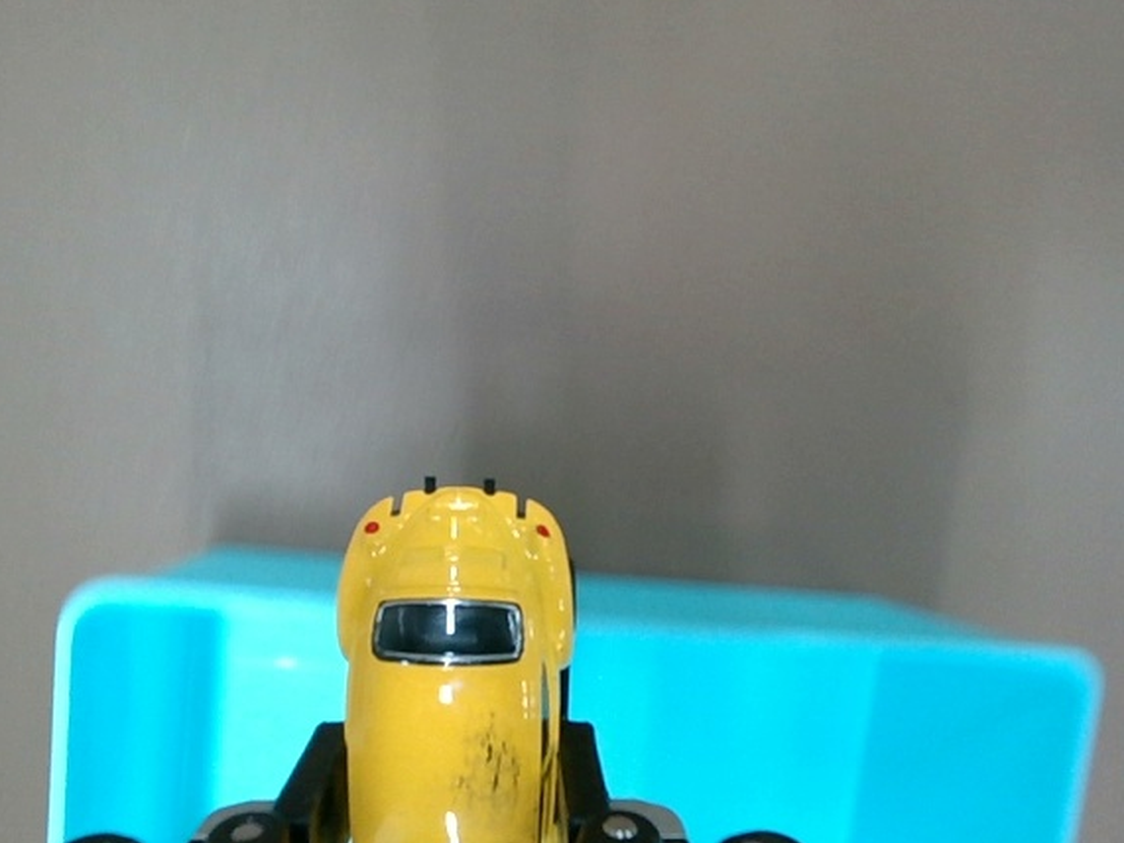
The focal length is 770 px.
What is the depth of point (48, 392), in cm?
29.1
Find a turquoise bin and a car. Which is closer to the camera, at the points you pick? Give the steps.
Turquoise bin: pixel (898, 737), depth ≈ 32.8 cm
Car: pixel (457, 576), depth ≈ 13.9 cm
Compare the depths: 13.9 < 32.8
Answer: car
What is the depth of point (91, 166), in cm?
28.4
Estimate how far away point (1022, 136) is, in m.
0.325
